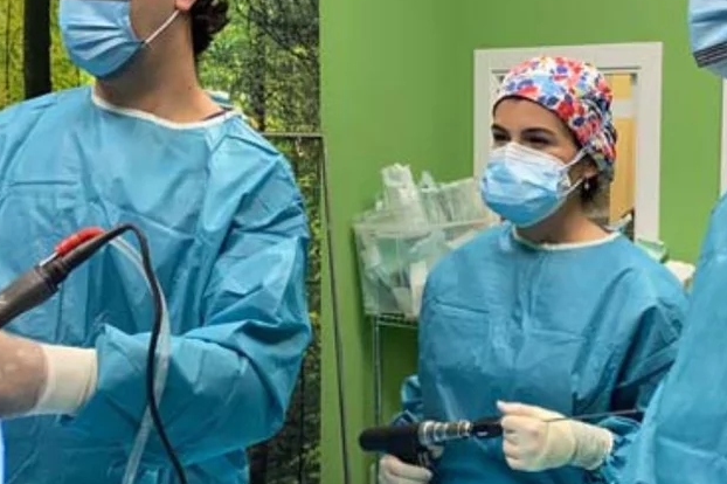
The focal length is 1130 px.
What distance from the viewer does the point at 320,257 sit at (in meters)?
2.85

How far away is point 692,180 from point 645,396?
3.15ft

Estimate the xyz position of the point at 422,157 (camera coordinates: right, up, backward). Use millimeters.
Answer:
(167, 240, -3204)

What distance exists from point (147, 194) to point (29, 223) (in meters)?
0.17

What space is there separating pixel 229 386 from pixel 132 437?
0.14 metres

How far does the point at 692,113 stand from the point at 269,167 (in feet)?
4.90

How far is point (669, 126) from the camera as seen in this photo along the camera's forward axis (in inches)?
110

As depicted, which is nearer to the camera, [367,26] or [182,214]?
[182,214]

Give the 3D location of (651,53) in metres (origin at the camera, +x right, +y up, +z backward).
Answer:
(0.71, 0.47, -2.81)

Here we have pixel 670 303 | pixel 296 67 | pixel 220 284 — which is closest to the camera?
pixel 220 284

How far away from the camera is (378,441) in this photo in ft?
6.79

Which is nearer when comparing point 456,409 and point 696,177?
point 456,409

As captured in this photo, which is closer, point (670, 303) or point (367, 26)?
point (670, 303)

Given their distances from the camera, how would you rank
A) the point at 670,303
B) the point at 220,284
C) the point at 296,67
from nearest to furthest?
the point at 220,284 → the point at 670,303 → the point at 296,67

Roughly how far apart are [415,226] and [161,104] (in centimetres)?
136

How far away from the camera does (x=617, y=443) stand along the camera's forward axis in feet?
6.14

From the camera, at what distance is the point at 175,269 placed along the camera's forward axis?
1503mm

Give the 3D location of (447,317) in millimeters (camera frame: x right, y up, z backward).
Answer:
(157, -142, -2130)

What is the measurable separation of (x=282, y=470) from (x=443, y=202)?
821mm

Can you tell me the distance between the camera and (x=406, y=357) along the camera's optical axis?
316 centimetres

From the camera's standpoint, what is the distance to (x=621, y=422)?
1910mm

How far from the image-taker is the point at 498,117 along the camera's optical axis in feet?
7.14

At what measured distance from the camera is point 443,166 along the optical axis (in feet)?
10.7
